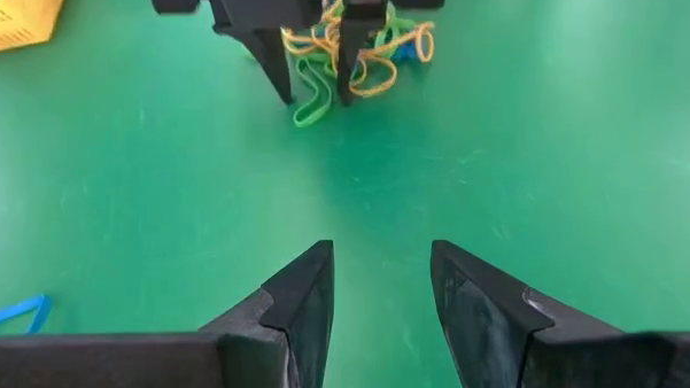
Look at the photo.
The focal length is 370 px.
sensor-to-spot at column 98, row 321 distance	23.5 centimeters
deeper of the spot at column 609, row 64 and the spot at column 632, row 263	the spot at column 609, row 64
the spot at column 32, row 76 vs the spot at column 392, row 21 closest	the spot at column 392, row 21
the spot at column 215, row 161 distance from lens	28.2 centimeters
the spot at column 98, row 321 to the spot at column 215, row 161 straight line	13.0 centimeters
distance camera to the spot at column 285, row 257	23.9 centimeters
